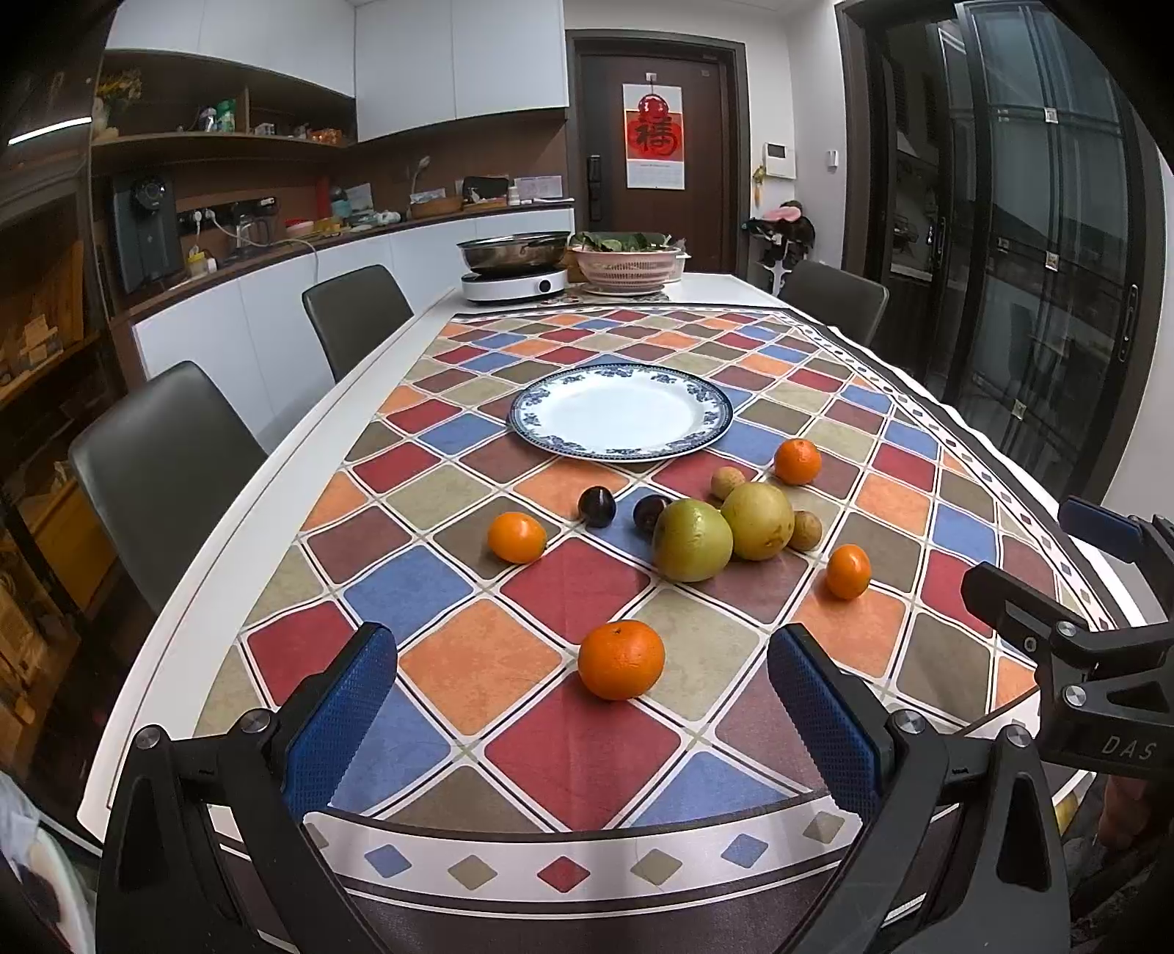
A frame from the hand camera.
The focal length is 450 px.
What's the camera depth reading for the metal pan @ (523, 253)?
33.2 inches
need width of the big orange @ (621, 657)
1.5 inches
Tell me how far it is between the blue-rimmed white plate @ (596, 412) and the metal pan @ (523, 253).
23.6 inches
